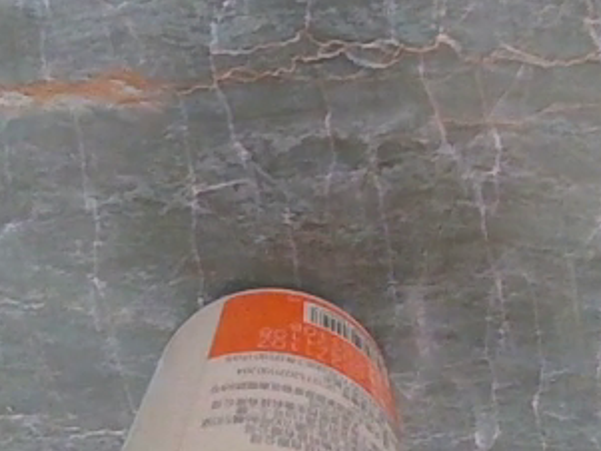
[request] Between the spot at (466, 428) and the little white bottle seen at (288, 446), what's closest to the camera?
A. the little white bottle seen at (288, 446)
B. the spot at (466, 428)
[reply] A.
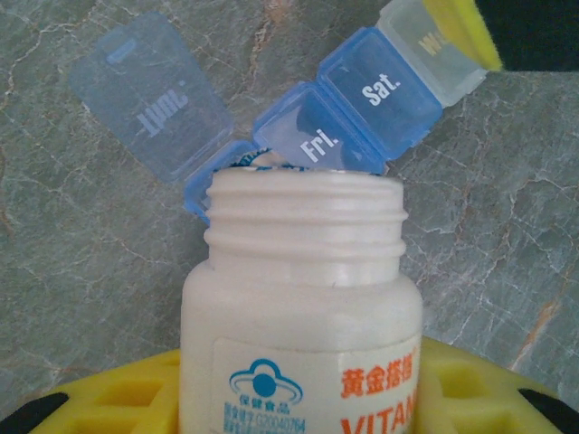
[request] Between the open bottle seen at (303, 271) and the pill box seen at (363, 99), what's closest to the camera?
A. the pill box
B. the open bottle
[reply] B.
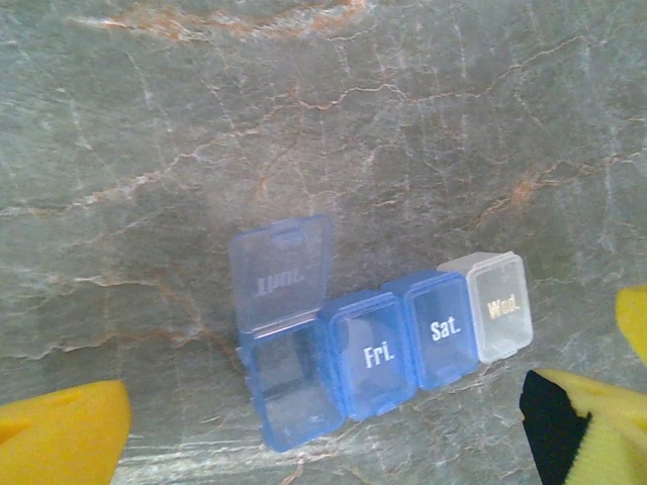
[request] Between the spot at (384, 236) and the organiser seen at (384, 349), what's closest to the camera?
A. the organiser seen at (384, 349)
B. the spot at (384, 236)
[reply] A.
